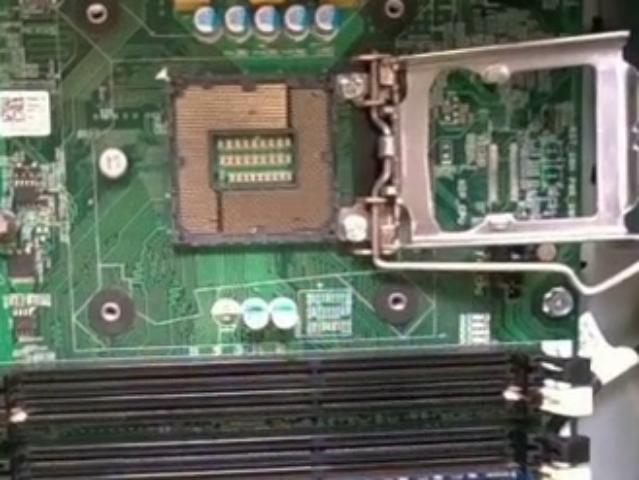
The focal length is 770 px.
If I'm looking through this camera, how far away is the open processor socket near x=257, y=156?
In this image, the depth of the open processor socket near x=257, y=156 is roughly 20 cm.
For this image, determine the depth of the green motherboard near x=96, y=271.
The camera sees the green motherboard near x=96, y=271 at a depth of 19 cm.
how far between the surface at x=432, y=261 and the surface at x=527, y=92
The surface at x=432, y=261 and the surface at x=527, y=92 are 5 cm apart.
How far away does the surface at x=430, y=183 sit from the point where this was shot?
Relative to the camera, the surface at x=430, y=183 sits at a depth of 20 cm.
